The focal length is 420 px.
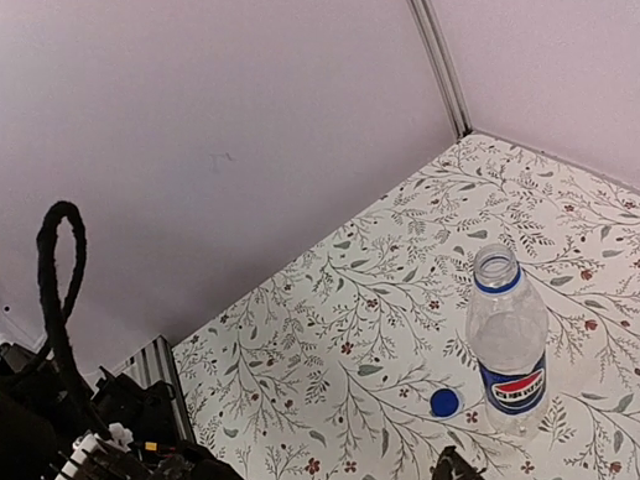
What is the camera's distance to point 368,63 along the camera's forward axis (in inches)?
27.78

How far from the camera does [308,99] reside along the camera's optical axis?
2.253 ft

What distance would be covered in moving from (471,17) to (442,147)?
30.1cm

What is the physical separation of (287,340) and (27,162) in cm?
47.6

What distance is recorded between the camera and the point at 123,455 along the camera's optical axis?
105 millimetres

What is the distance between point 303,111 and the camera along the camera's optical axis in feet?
2.270

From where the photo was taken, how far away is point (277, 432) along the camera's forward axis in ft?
1.577

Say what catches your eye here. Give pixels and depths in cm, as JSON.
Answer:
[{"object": "Pepsi bottle", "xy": [505, 359], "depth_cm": 26.6}, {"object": "flower-patterned bench", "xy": [378, 297], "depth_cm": 58.1}]

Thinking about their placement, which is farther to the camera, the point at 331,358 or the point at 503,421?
the point at 331,358

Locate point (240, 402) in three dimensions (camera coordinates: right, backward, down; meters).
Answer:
(-0.108, -0.542, 0.223)

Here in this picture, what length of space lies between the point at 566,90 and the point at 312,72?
40.8 centimetres

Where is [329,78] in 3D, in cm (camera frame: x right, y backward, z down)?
(1.8, -68.6, -27.6)

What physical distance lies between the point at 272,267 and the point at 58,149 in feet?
1.426

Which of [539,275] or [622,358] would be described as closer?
[622,358]

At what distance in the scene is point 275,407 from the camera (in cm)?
51.2

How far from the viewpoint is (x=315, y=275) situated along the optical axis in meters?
0.678

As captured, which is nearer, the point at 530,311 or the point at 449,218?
the point at 530,311

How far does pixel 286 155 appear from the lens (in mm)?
710
